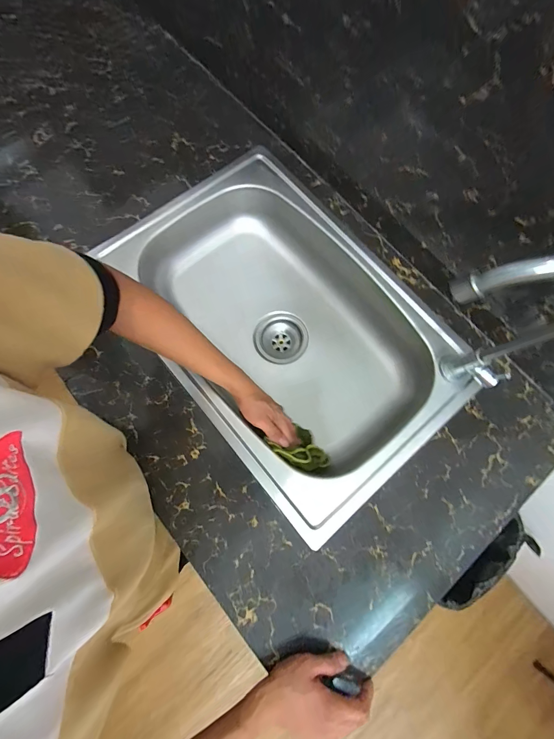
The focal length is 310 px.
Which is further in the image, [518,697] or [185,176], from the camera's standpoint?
[518,697]

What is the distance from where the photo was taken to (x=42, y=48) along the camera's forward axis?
68.1 centimetres

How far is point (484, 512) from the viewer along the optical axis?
460 mm

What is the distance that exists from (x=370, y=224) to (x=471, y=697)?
162.3 cm

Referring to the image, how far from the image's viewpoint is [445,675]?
1123 mm

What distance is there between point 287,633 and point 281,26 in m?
0.870

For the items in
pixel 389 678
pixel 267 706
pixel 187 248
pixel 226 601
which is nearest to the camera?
pixel 267 706

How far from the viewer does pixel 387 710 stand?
1.109 meters

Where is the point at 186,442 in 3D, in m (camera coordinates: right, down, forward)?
(-0.139, 0.113, 0.473)

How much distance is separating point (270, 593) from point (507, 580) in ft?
4.621

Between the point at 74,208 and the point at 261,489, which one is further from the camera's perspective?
the point at 74,208

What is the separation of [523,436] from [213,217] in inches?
26.12

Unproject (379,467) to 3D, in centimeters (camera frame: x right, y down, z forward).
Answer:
(15.5, 14.8, 46.5)

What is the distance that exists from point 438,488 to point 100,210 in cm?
76.6

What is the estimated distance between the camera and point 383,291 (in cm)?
58.4

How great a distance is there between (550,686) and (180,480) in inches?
63.67

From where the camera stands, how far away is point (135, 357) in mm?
501

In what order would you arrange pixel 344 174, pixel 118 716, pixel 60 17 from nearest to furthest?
pixel 344 174 < pixel 60 17 < pixel 118 716

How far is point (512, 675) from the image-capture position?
112.5 cm

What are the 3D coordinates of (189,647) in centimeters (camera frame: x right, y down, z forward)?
(-32.2, 101.6, 112.6)

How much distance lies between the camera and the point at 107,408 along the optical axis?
480 mm

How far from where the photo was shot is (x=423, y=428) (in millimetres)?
483

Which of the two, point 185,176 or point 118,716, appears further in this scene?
point 118,716
